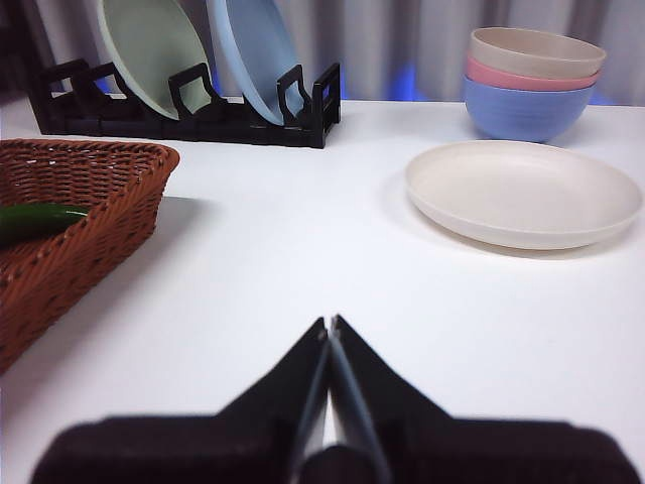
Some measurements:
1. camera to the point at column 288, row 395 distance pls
~8.5cm
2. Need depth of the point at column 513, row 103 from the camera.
~50.3cm
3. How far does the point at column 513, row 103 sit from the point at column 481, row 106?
~4.0cm
